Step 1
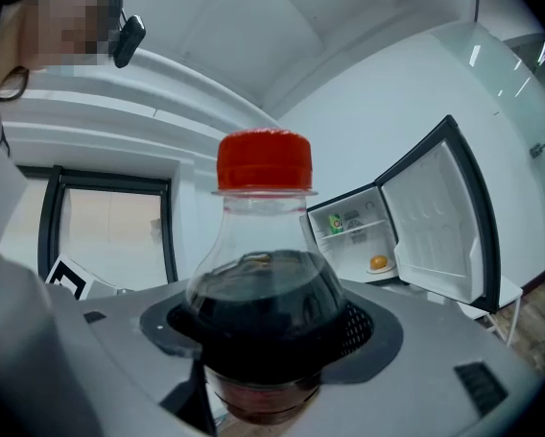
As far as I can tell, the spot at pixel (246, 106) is ninety-seven centimetres from the camera.
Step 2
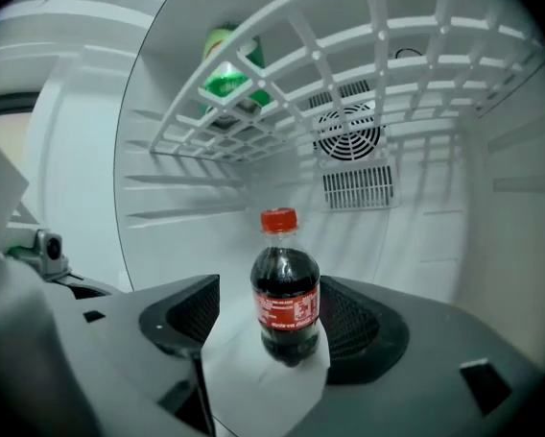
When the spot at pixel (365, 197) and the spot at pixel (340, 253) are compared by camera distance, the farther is the spot at pixel (340, 253).
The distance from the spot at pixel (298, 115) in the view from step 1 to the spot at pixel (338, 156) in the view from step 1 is seventy centimetres.
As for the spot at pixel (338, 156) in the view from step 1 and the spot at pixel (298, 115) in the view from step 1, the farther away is the spot at pixel (298, 115) in the view from step 1.
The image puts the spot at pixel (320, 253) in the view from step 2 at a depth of twenty-one centimetres.
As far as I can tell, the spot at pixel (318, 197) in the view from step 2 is twenty centimetres from the camera.
